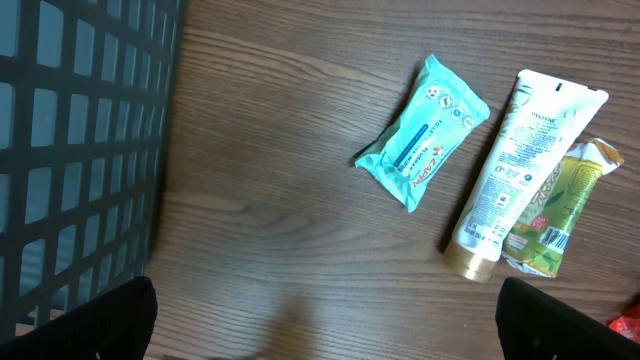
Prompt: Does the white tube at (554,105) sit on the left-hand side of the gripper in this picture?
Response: No

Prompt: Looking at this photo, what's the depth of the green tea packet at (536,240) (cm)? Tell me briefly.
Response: About 30.3 cm from the camera.

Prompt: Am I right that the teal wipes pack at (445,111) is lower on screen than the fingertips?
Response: No.

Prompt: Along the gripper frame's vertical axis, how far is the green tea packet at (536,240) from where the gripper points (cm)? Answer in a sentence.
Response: It's 11.1 cm down.

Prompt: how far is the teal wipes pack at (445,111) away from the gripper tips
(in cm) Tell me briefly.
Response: 26.0 cm away.

